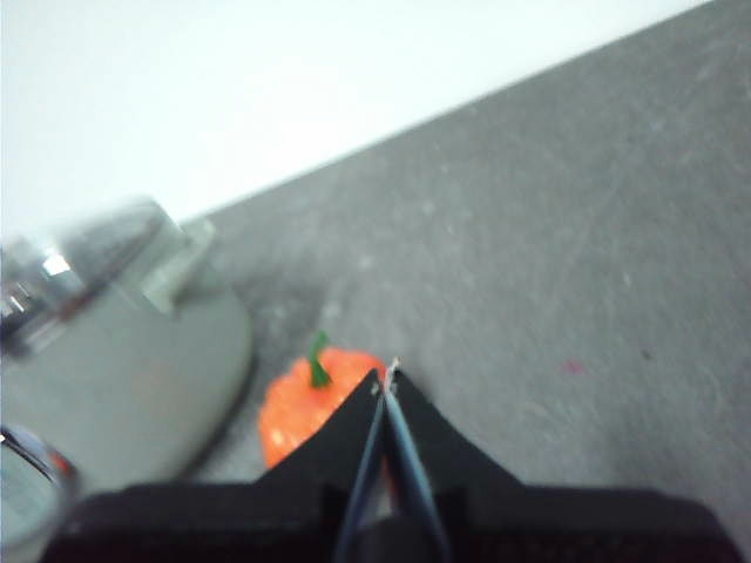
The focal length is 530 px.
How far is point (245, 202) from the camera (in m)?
0.822
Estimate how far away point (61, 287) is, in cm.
43.1
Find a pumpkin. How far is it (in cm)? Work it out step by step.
Position in the image: (308, 405)
Endpoints: (258, 434), (362, 351)
Size in the image = sqrt((362 - 258)**2 + (434 - 351)**2) = 133 px
Physical size ~ 7.2 cm
Depth = focal length * physical size / size in the image = 530 * 7.2 / 133 = 28.7 cm
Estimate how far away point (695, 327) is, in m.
0.274
